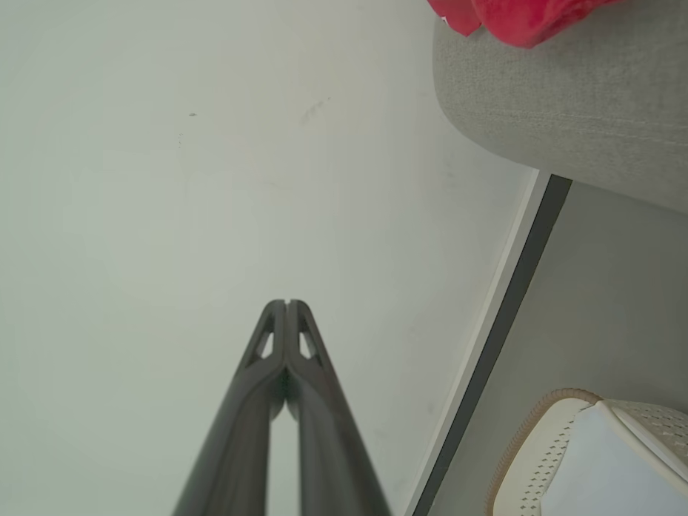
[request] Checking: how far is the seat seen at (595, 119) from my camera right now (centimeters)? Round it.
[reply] Estimated at 22 centimeters.
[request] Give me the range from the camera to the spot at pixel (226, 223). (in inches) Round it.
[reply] It's 22 inches away.
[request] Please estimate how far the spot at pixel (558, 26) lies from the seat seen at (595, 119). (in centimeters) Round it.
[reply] Straight line: 6 centimeters.
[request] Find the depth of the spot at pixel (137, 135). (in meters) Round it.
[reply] 0.49 meters.
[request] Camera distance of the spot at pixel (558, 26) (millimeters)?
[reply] It's about 188 millimeters away.
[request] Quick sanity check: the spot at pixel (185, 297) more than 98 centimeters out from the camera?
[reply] Nope
